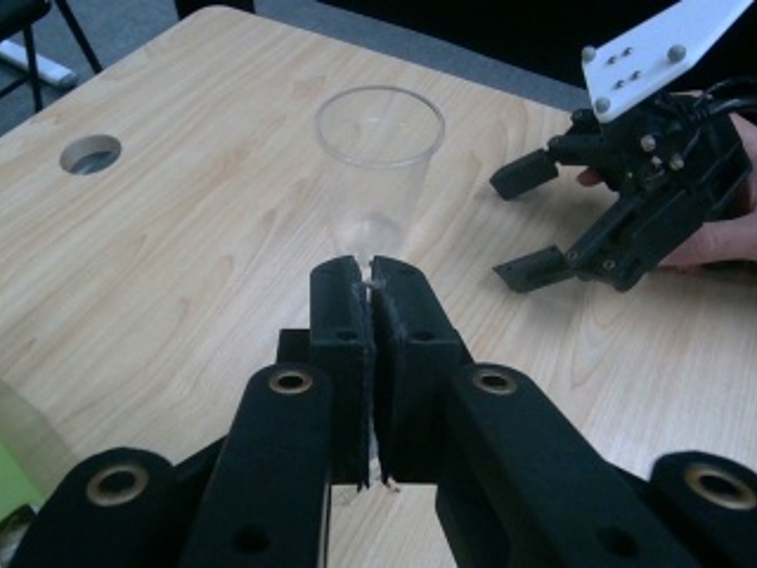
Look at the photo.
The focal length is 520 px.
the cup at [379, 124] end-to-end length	10 centimetres.
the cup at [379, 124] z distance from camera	31 centimetres.
